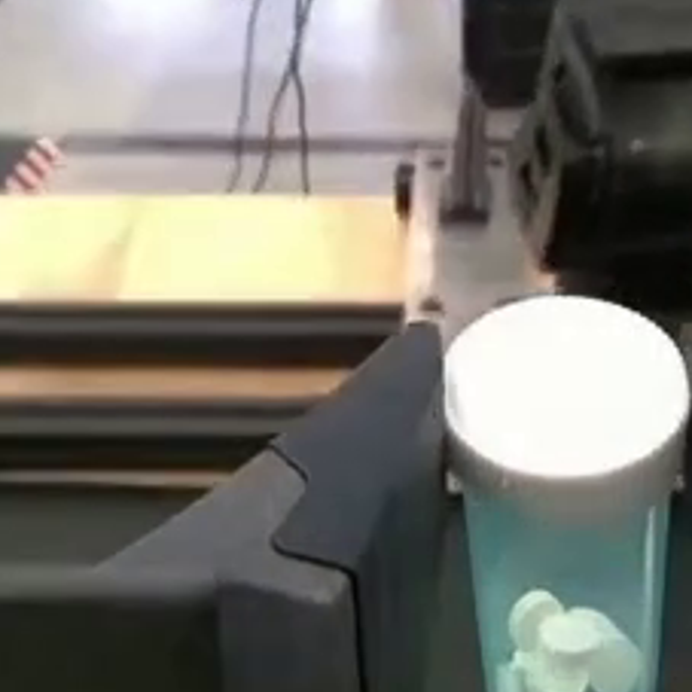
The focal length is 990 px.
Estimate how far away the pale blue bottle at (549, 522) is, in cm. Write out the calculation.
True size ≈ 2.0 cm
Opposite edges: (467, 522), (669, 522)
Apparent size = 669 - 467 = 202 px
Distance = focal length * true size / apparent size = 990 * 2.0 / 202 = 9.8 cm
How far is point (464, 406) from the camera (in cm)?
9.7
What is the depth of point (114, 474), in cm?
33.4
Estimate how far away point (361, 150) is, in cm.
217.1
